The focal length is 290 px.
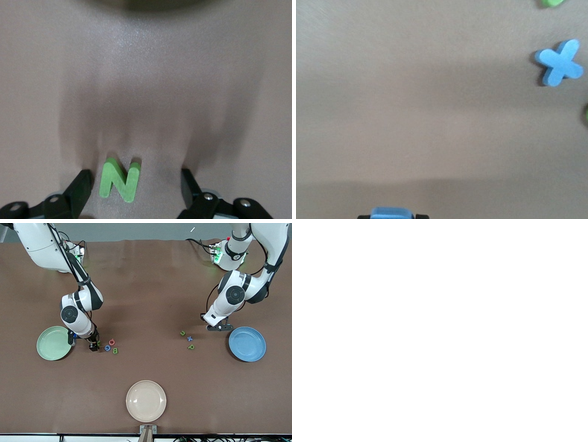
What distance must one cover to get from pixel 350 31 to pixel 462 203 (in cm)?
14.3

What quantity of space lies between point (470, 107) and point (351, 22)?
3.71 inches

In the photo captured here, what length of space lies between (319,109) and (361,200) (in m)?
0.074

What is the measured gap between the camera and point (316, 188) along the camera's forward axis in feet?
0.660

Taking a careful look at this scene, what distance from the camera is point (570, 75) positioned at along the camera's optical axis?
0.629ft

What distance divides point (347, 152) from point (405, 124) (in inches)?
1.81

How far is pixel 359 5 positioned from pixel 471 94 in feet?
0.296

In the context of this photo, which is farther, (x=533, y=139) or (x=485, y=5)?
(x=533, y=139)

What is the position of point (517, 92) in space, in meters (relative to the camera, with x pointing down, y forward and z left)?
(-0.011, 0.199, -0.049)

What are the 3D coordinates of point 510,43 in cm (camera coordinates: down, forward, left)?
(-4.2, 19.2, -4.2)

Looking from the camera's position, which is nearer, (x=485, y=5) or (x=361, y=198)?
(x=485, y=5)

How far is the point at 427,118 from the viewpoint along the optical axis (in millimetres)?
197

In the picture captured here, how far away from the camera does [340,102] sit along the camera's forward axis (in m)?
0.190

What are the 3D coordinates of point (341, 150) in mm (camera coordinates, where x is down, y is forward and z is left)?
(29, 197, 71)

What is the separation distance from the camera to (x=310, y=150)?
19.5 centimetres

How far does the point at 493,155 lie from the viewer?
8.13 inches

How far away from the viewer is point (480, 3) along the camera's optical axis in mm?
185

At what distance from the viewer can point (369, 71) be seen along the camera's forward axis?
0.615 feet

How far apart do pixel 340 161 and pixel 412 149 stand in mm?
53

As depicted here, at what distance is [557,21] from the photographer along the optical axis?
192 millimetres
